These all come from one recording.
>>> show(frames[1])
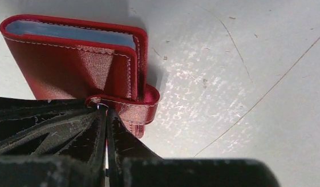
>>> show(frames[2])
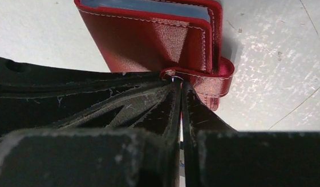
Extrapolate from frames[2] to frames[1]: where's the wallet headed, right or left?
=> Left.
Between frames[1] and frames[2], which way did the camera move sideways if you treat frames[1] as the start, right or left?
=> Left.
